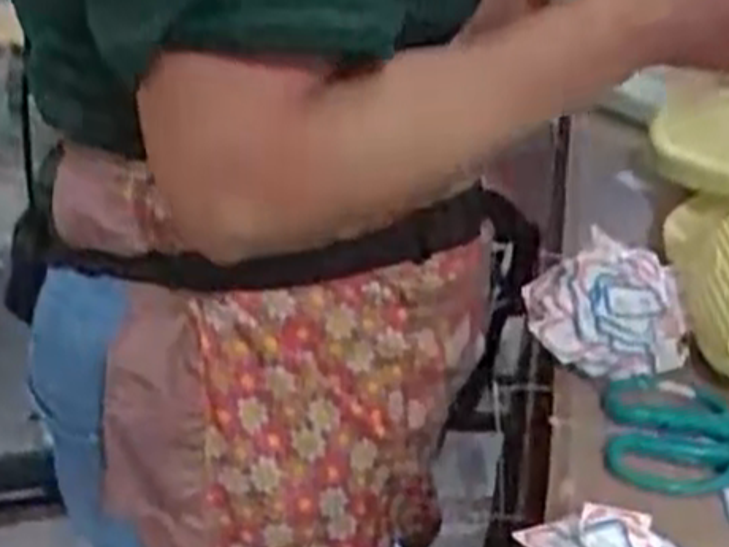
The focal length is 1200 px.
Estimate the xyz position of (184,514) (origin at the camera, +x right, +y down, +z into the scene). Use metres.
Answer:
(-0.104, 0.139, 0.694)

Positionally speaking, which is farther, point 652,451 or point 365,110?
point 652,451

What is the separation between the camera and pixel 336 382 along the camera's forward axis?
68.6 centimetres

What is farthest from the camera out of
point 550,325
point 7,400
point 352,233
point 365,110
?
point 7,400

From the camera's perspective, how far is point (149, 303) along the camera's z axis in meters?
0.641

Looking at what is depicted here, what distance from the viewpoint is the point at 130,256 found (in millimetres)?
646

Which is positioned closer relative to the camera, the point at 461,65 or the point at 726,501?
the point at 461,65

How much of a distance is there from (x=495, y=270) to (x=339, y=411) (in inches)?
8.38

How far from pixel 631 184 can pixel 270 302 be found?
19.19 inches

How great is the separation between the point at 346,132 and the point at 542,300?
26.5cm

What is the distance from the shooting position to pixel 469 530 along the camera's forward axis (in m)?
1.880

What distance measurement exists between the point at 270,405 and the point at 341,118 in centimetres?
20.4

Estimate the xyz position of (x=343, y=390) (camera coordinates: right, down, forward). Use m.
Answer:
(-0.012, 0.067, 0.685)

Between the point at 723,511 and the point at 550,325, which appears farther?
the point at 550,325

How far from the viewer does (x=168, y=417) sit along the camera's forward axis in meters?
0.660

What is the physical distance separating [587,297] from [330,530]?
0.702ft

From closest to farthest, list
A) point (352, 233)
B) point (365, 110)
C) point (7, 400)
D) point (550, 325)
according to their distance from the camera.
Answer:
point (365, 110) < point (352, 233) < point (550, 325) < point (7, 400)

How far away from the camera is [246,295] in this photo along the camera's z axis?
25.01 inches

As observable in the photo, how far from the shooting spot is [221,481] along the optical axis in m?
0.676

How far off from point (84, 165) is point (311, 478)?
0.707ft

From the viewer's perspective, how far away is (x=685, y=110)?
0.891m

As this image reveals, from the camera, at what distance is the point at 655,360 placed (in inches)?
28.74

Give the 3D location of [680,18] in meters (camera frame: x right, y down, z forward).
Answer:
(0.148, -0.120, 0.560)
